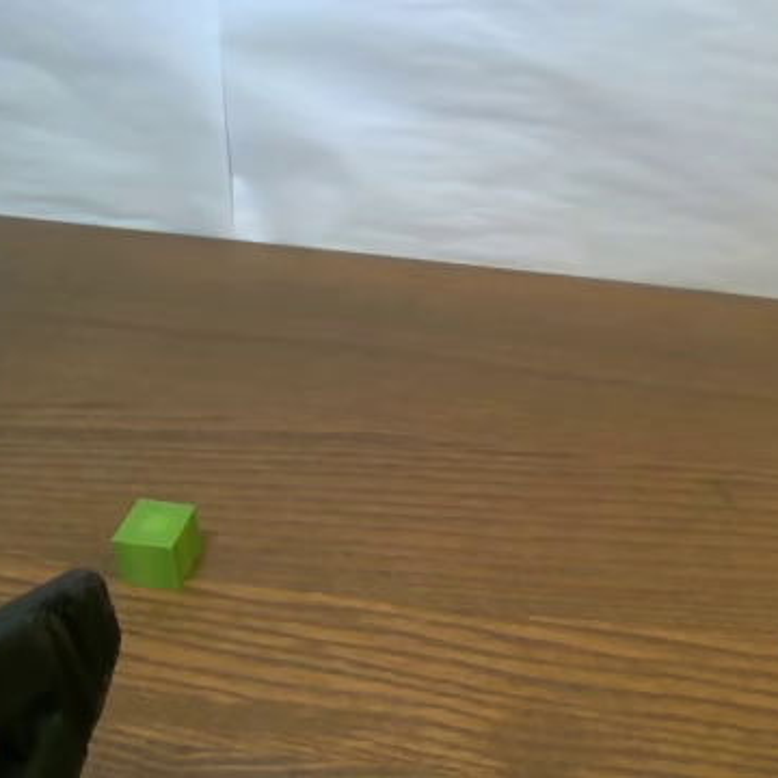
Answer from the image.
For the small matte green cube at pixel (154, 541), the width is 0.03 m.
The small matte green cube at pixel (154, 541) lies at roughly 0.29 m from the camera.
